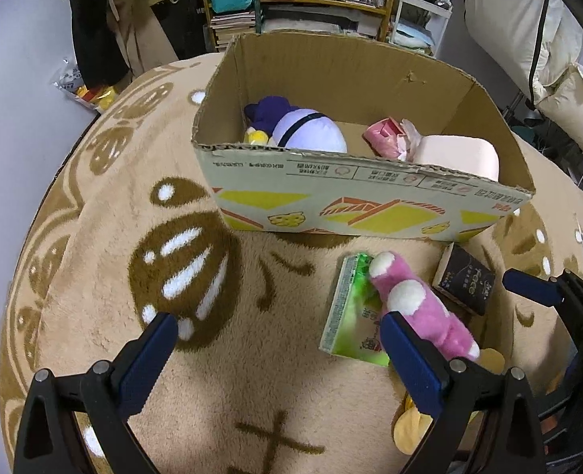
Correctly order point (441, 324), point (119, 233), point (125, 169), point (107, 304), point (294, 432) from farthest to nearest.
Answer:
point (125, 169)
point (119, 233)
point (107, 304)
point (294, 432)
point (441, 324)

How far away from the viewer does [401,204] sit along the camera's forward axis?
0.500 ft

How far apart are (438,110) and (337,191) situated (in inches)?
7.77

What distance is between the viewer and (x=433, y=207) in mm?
153

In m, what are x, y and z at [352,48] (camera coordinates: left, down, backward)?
(-0.056, -0.168, -0.169)

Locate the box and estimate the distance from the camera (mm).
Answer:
[363,205], 158 mm

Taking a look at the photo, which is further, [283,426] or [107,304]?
[107,304]

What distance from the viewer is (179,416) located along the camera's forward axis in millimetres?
149

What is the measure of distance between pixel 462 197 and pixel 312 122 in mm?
127

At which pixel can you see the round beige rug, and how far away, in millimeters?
(202, 382), 163 millimeters

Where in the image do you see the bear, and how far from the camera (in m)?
(419, 306), 0.106 m

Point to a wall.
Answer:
[2, 141]

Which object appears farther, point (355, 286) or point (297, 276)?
point (297, 276)

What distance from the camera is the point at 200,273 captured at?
0.645 ft

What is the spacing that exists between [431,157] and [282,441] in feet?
0.859

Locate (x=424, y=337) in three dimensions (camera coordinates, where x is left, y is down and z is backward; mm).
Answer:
(-73, 54, -113)

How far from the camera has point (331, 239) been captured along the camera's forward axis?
21.3 cm

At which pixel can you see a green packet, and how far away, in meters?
[353,314], 0.156 meters

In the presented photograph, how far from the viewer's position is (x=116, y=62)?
578 mm

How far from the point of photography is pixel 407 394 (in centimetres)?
16.5

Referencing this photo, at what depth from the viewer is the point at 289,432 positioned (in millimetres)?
151

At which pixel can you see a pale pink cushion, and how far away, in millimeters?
(459, 158), 155 millimeters

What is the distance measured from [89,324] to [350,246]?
0.260 m
